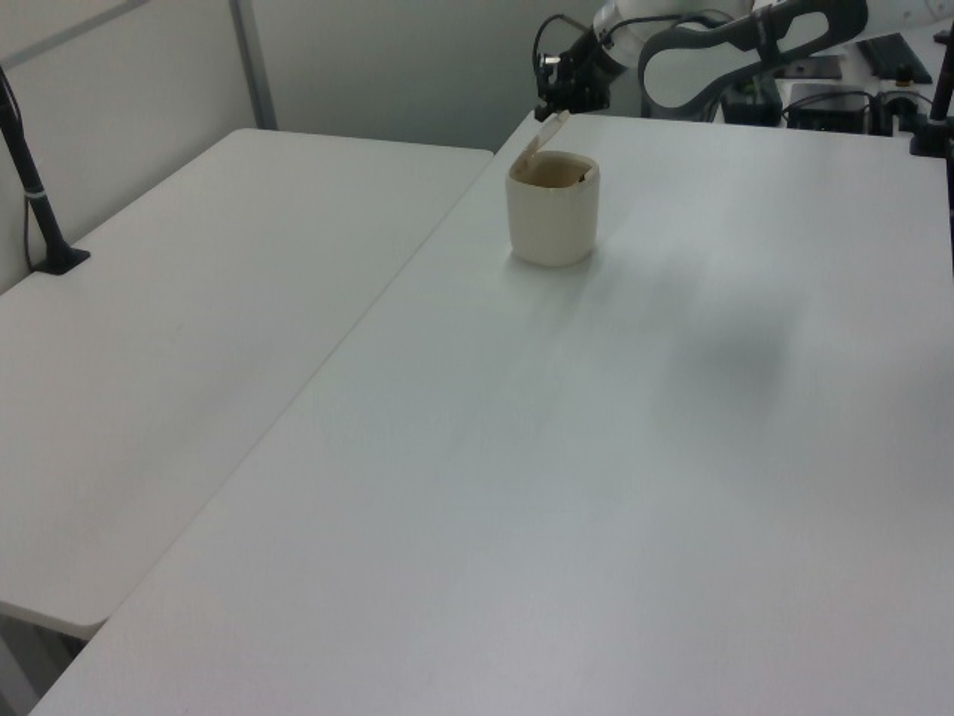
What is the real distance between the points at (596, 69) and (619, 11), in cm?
8.5
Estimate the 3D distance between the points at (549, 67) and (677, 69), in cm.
26.0
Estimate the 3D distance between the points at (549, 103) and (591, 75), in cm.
10.2
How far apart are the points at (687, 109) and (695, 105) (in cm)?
1.1
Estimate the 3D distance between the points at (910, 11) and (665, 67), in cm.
25.1
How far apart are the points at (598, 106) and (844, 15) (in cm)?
41.6
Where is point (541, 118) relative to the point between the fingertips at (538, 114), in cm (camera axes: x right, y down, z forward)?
0.4, 0.9, -0.9
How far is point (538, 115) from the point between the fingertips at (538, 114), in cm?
1.6
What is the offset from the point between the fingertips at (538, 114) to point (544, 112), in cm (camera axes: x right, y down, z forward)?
0.7, 0.4, -2.1
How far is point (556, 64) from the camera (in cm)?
123.3
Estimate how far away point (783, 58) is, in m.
0.973
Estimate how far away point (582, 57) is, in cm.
119.5
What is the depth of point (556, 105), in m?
1.295
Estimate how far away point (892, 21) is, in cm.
93.3
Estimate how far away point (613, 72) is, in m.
1.194
